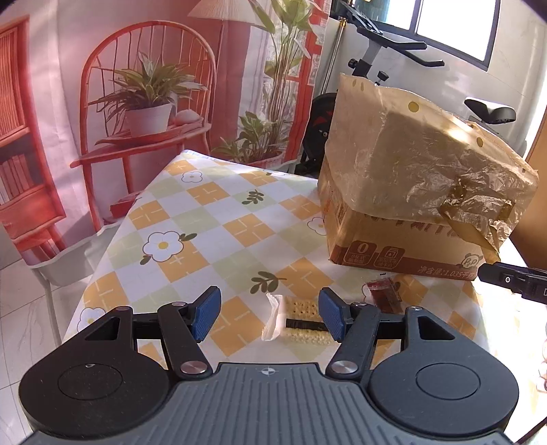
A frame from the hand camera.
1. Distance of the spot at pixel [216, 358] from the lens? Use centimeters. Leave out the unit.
22.4
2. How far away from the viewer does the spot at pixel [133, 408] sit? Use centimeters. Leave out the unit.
4.1
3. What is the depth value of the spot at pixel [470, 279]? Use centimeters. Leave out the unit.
33.4
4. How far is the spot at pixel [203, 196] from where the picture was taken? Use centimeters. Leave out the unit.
40.9
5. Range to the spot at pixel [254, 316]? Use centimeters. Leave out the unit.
26.6
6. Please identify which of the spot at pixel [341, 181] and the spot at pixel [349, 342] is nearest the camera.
spot at pixel [349, 342]
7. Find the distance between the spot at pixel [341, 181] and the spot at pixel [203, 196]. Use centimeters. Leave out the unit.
22.5
